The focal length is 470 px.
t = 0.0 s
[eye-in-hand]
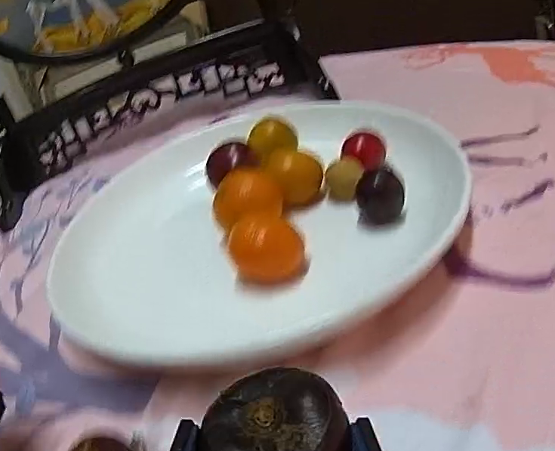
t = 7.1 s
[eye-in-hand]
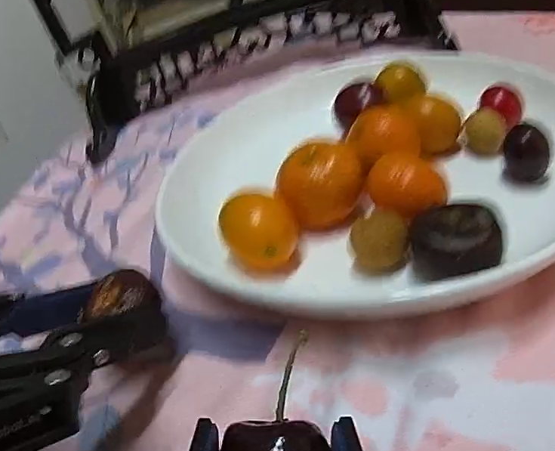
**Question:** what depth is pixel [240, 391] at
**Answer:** Estimated at 17.9 centimetres.

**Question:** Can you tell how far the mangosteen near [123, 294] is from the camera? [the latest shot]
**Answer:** It's roughly 19.6 centimetres from the lens.

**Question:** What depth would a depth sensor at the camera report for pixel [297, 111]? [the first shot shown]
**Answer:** The depth is 36.4 centimetres.

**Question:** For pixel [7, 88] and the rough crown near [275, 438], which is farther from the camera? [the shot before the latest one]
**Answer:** Pixel [7, 88] is the more distant one.

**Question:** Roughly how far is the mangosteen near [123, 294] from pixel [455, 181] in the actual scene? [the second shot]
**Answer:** That's roughly 17.8 centimetres.

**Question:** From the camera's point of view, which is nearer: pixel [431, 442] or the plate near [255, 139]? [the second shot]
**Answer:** I'd say pixel [431, 442].

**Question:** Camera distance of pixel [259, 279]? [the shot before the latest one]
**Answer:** Somewhere near 23.1 centimetres.

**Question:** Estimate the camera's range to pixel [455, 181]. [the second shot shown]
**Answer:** Maybe 23.9 centimetres.

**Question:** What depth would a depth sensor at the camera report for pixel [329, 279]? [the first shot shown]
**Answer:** Depth: 22.9 centimetres.

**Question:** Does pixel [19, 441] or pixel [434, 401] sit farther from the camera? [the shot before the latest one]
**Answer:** Looks like pixel [19, 441].

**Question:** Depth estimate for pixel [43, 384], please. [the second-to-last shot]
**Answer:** About 23.0 centimetres from the camera.

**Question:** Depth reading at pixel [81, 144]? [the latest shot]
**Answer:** Somewhere near 54.2 centimetres.

